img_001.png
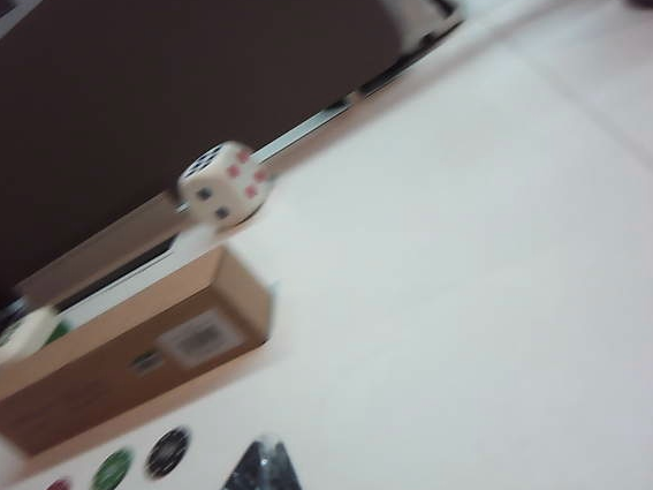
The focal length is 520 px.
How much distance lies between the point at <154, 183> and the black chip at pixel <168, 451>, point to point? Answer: ~53.3 cm
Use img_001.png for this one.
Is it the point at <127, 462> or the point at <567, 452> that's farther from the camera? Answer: the point at <127, 462>
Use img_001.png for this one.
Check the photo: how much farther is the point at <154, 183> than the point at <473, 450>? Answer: ~58.0 cm
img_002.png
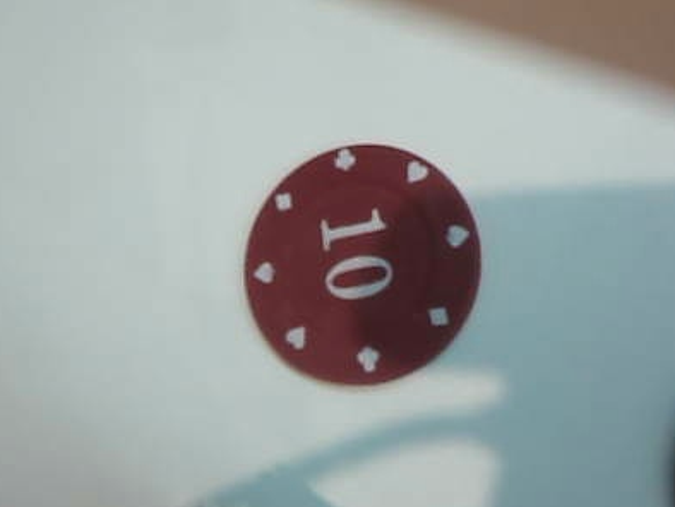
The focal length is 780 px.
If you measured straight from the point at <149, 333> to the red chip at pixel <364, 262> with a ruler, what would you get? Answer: ~4.2 cm
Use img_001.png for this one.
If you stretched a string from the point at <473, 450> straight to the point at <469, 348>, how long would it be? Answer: ~6.1 cm
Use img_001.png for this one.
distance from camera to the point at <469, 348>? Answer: ~29.0 cm
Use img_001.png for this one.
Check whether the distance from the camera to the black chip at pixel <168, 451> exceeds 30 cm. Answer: yes
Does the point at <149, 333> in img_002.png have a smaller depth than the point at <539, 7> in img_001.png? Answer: yes
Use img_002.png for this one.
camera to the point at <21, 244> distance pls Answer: ~15.2 cm
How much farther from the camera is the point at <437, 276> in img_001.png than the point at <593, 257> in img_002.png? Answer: 23.8 cm
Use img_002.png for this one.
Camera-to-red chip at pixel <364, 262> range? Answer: ~12.5 cm
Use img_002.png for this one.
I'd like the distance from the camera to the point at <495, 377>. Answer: ~11.6 cm
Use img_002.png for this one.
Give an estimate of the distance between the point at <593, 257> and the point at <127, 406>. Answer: ~8.1 cm
